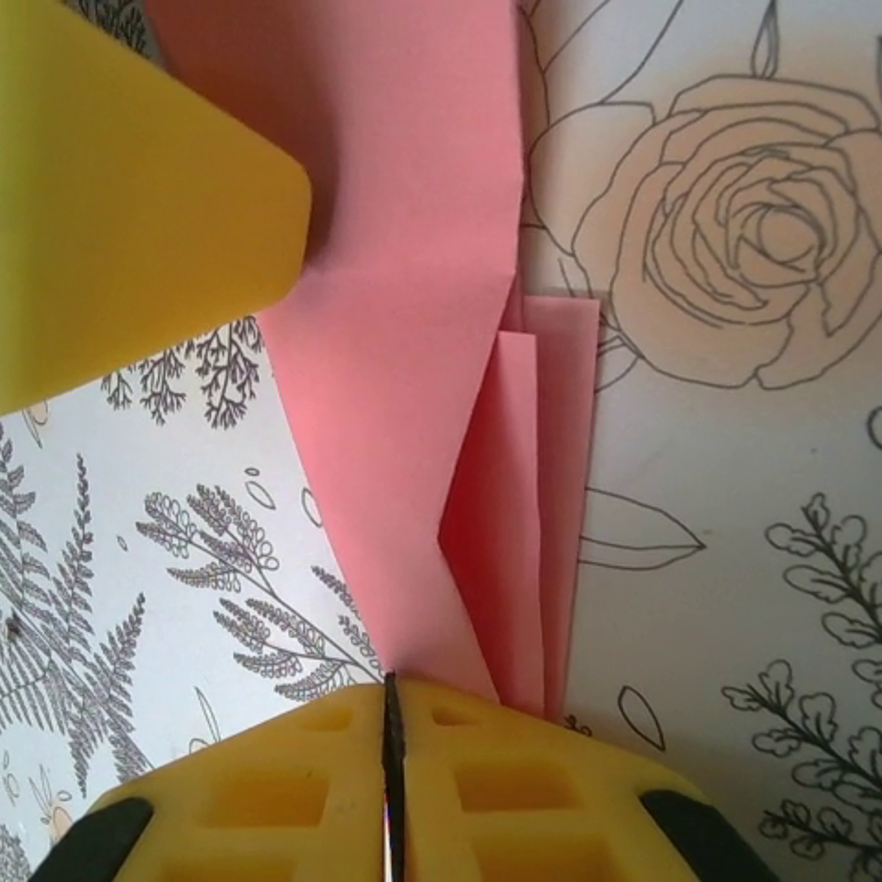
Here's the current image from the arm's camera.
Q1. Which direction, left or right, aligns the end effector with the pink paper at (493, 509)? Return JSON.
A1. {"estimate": "right"}

